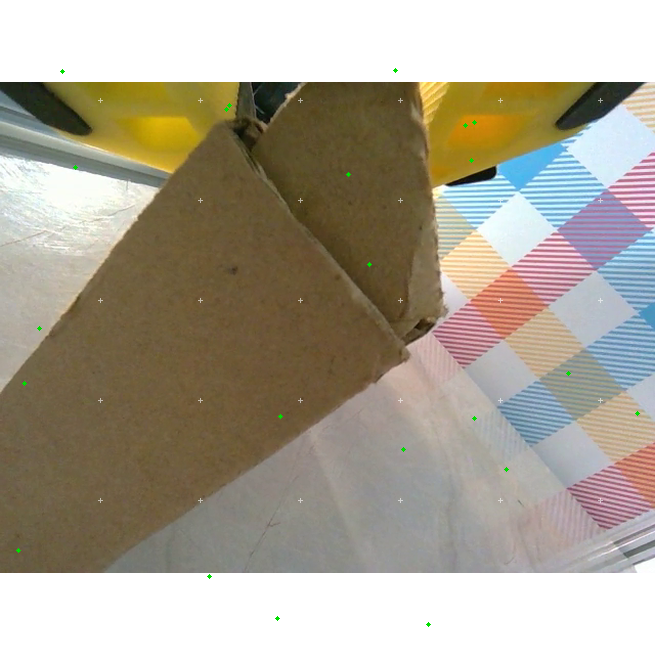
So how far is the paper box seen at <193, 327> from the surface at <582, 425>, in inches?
29.7
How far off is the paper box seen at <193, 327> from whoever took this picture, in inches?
2.7
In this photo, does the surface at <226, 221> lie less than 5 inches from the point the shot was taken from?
yes
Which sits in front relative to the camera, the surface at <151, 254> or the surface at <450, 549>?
surface at <151, 254>
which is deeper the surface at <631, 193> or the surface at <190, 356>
surface at <631, 193>
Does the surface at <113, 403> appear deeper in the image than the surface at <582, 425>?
no
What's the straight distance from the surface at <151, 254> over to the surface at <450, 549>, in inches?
11.8
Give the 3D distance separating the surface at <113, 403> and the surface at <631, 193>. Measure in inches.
29.4
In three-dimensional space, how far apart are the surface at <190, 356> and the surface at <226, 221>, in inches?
1.0
